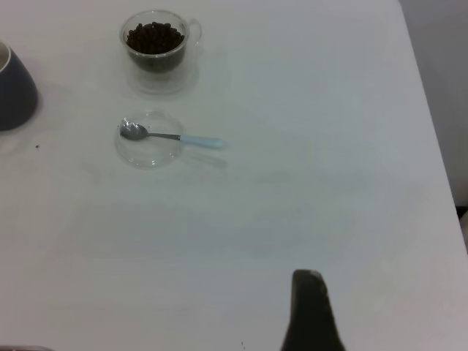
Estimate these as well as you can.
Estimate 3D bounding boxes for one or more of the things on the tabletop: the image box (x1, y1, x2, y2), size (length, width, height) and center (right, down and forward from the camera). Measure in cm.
clear glass cup: [120, 10, 202, 92], [14.9, 8.4, 6.7], [-8.3, -18.2, 61.0] cm

